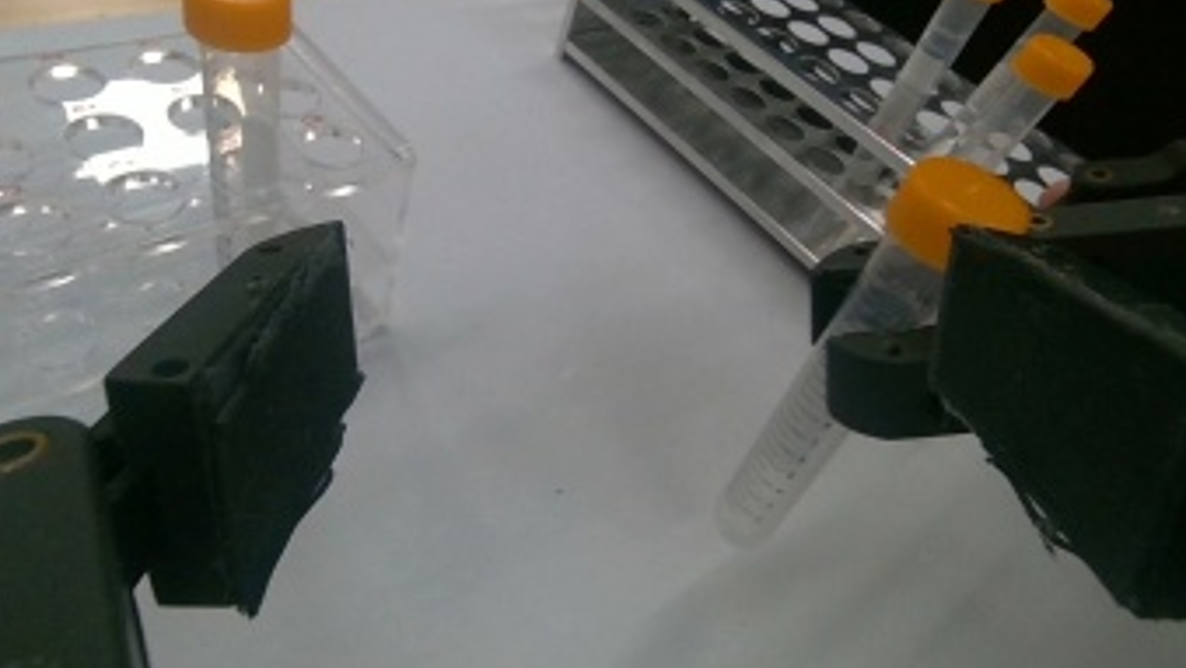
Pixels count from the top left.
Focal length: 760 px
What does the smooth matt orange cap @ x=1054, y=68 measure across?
About 0.8 in.
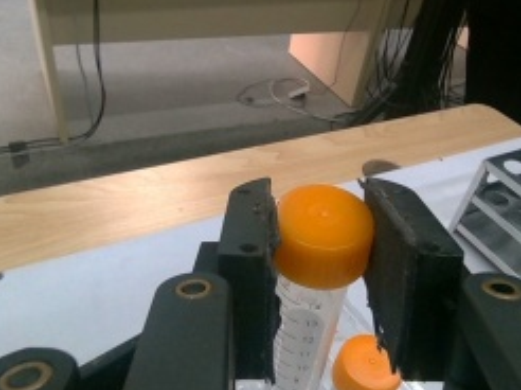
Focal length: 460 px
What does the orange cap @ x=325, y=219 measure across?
About 0.8 in.
